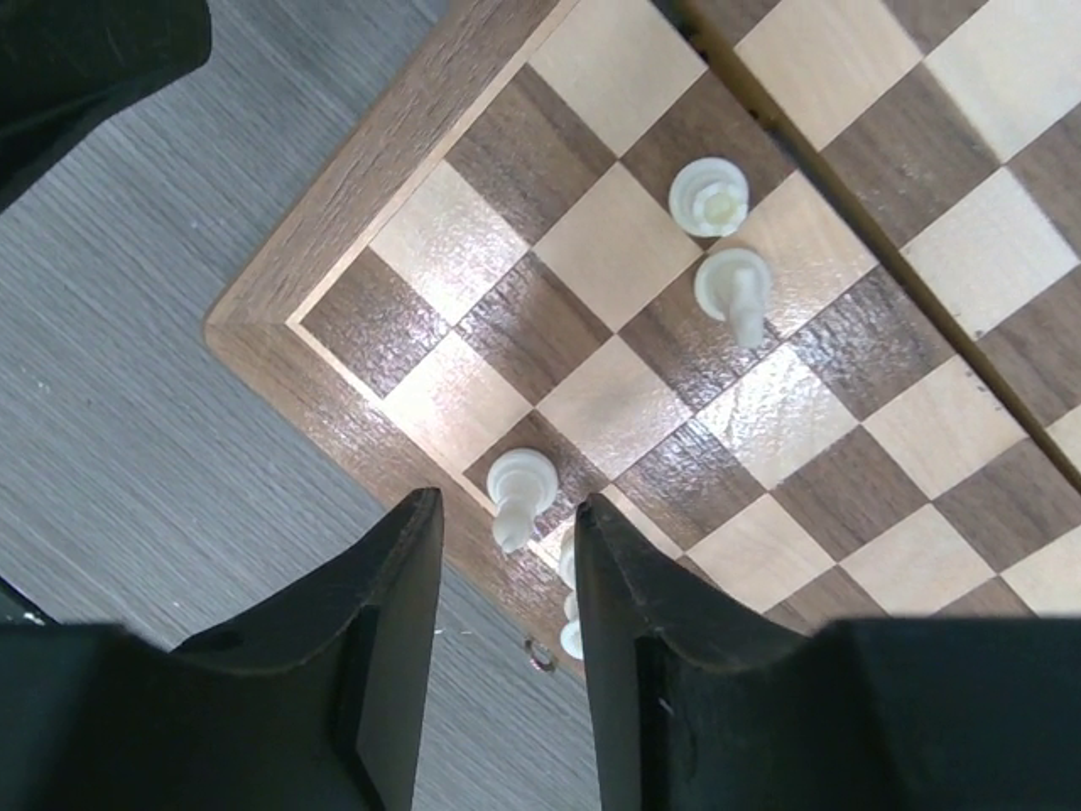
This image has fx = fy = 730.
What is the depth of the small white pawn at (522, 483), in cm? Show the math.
Physical size ≈ 2.5 cm
Edge pixels: (493, 530), (541, 453)
Size in the image = √((541 − 493)² + (530 − 453)²) = 91 px
Distance = focal length × physical size / size in the image = 730 × 2.5 / 91 = 20.1 cm
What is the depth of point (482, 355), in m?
0.196
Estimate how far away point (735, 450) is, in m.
0.196
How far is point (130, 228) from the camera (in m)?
0.223
